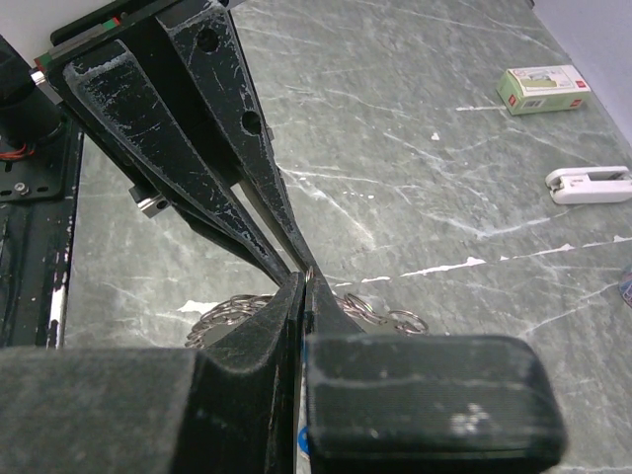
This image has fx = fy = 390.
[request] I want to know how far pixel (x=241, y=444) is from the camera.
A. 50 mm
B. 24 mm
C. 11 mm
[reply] A. 50 mm
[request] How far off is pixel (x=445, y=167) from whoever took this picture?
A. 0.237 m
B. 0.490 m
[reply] B. 0.490 m
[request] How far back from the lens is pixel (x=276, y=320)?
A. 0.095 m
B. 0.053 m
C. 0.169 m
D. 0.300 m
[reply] A. 0.095 m
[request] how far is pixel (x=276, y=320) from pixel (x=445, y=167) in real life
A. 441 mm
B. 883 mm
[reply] A. 441 mm
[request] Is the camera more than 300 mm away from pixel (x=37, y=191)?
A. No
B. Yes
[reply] B. Yes
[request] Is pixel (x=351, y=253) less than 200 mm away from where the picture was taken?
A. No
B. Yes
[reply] A. No
